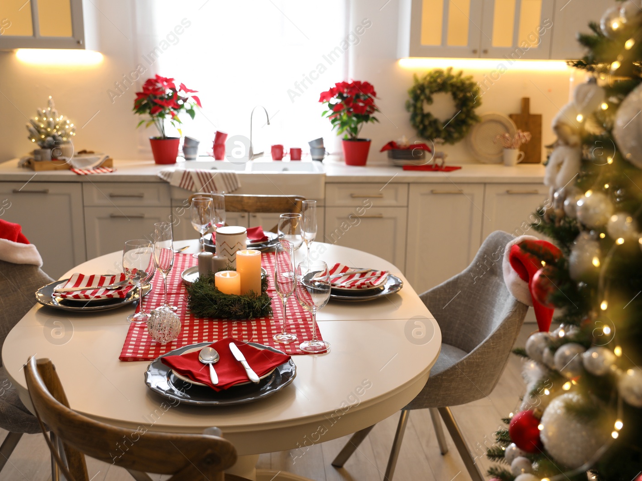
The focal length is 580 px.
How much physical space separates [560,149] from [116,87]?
3402 mm

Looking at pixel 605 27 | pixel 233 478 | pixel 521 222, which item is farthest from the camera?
pixel 521 222

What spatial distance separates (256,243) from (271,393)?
109 centimetres

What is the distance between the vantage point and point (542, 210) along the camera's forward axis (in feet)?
2.55

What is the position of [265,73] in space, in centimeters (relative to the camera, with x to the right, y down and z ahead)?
(-35, -106, 369)

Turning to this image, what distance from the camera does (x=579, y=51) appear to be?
3350 mm

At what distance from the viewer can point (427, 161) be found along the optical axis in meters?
3.58

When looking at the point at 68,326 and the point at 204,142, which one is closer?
the point at 68,326

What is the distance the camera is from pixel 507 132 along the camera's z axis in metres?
3.77

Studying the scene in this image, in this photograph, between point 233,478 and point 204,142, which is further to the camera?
point 204,142

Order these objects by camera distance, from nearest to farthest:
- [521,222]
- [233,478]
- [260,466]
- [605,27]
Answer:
[605,27]
[233,478]
[260,466]
[521,222]

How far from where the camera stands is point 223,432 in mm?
1019

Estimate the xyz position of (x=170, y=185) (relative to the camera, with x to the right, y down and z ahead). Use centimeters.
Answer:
(-81, -29, 313)

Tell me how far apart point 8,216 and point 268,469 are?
82.4 inches

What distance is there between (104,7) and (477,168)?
243cm

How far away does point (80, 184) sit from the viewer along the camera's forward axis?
313cm

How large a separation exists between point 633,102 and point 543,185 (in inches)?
112

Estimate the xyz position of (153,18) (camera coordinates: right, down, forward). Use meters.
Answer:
(-1.01, -1.35, 3.55)

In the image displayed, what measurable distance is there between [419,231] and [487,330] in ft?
4.81

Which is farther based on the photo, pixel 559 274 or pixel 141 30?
pixel 141 30

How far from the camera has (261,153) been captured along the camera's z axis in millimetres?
3674

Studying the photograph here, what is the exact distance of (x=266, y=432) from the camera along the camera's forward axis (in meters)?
1.02

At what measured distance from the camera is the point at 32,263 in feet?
6.07
